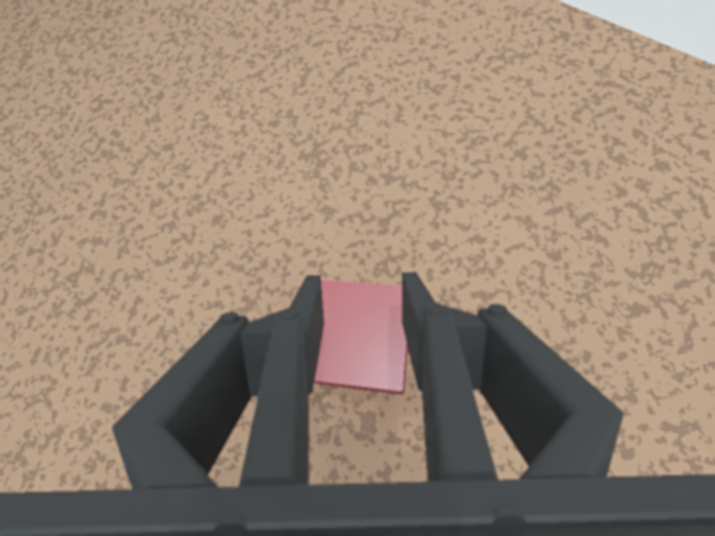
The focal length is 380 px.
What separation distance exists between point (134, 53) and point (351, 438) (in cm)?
34.1

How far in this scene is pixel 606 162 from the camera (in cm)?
21.8

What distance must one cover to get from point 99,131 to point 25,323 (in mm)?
146

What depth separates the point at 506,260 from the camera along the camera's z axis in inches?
8.11

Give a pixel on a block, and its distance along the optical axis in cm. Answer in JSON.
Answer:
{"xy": [362, 338], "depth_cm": 15.8}

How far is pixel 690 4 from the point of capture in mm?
1062

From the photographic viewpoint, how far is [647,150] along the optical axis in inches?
8.58

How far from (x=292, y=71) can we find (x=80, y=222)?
18.2cm

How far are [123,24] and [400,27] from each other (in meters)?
0.241

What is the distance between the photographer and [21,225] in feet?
0.856

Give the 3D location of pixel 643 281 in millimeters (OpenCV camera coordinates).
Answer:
(146, 7, 192)

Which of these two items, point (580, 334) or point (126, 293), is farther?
point (126, 293)

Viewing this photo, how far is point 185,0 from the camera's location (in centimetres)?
32.6

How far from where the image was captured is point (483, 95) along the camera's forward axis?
0.247 metres

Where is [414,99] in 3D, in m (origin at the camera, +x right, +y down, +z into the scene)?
(0.038, -0.114, 0.254)

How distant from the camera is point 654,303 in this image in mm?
188

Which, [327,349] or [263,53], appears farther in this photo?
[263,53]
